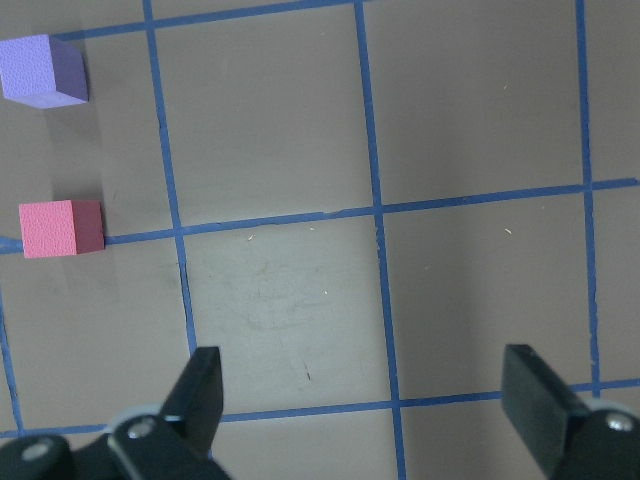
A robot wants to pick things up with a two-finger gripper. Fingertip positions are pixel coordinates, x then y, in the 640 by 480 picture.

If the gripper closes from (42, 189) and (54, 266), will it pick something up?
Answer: Yes

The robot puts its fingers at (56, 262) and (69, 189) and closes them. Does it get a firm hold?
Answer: Yes

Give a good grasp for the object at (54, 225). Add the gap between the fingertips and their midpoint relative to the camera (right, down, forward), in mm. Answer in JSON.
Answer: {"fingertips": [[54, 194], [75, 258]], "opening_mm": 76, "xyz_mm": [-301, -13, 533]}

